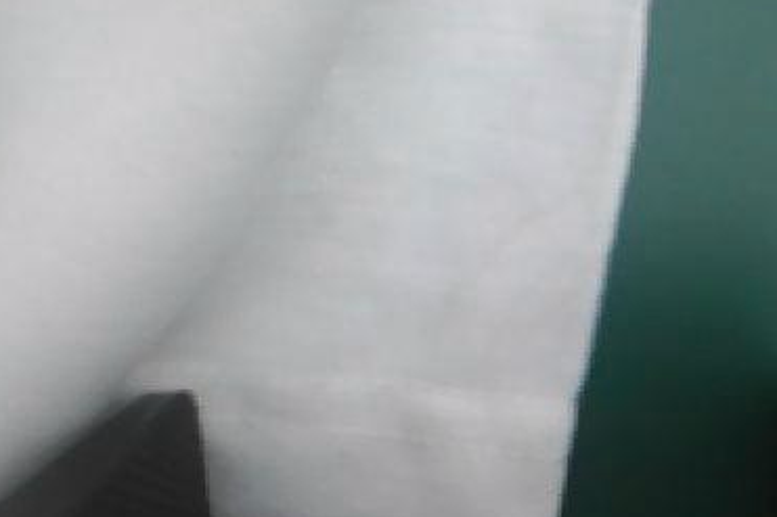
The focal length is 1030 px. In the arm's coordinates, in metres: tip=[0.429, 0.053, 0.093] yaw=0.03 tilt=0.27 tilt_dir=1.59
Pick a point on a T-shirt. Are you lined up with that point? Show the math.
T-shirt: pixel (392, 474)
Where the gripper would land: (486, 451)
Gap right in the image ≈ -0.012 m
Gap up in the image ≈ -0.004 m
Image right, in the arm's axes = (cos(yaw), sin(yaw)) = (cos(0.03), sin(0.03)) = (1.000, 0.030)
Image up, in the arm's axes = (-sin(yaw), cos(yaw)) = (-0.030, 1.000)
Move = gap right × image right + gap up × image up = -0.012 × (1.000, 0.030) + (-0.004) × (-0.030, 1.000) = (-0.012, -0.004) m
Goal = tip + move = (0.429, 0.053) + (-0.012, -0.004) = (0.417, 0.049) m
Distance to move = √((-0.012)² + (-0.004)²) = 0.013 m
Lined up (within 0.02 m)? 0.013 < 0.02, so yes
